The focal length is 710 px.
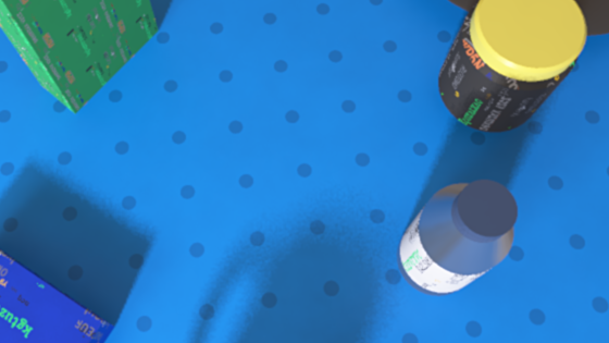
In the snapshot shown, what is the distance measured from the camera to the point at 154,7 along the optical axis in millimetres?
540

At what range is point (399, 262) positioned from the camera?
18.85 inches

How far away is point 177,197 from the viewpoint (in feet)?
1.616

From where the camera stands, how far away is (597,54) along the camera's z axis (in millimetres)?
543

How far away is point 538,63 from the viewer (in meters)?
0.430

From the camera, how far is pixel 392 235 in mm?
492

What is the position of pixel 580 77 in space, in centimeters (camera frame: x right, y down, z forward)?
(20.1, -6.9, 53.6)

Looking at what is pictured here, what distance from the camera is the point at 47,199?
1.598 ft

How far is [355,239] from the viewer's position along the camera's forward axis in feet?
1.606

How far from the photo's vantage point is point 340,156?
1.667 ft
